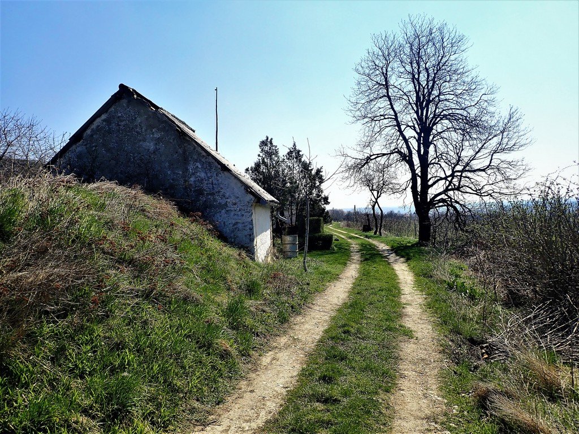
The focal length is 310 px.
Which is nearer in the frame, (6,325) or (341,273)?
(6,325)

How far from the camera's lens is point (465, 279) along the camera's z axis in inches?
388

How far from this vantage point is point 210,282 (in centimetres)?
716

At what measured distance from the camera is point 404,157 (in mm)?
22438

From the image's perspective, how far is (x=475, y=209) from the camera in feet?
34.9

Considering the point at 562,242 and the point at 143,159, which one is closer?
the point at 562,242

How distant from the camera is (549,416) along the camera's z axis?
3.13 m

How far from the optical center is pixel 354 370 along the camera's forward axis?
15.8 feet

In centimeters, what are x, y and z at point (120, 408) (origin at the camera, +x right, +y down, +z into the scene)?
(-180, 204, 334)

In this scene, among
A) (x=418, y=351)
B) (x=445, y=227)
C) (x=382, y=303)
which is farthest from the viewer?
(x=445, y=227)

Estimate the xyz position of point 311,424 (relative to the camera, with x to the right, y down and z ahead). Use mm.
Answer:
(253, 2346, 3551)

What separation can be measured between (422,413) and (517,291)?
4701 mm

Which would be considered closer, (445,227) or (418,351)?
(418,351)

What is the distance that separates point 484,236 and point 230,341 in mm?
7123

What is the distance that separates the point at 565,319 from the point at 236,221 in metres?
9.16

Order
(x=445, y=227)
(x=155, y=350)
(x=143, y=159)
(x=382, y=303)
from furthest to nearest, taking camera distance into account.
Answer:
(x=445, y=227) → (x=143, y=159) → (x=382, y=303) → (x=155, y=350)

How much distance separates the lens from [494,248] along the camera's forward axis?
7836 mm

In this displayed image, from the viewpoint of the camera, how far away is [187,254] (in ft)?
24.9

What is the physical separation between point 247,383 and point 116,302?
7.48 feet

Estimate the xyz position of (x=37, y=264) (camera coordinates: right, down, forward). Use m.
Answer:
(-3.33, 0.62, 4.14)

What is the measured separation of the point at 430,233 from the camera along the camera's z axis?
22984 mm

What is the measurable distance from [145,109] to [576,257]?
42.8 feet

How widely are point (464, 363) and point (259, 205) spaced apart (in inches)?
357
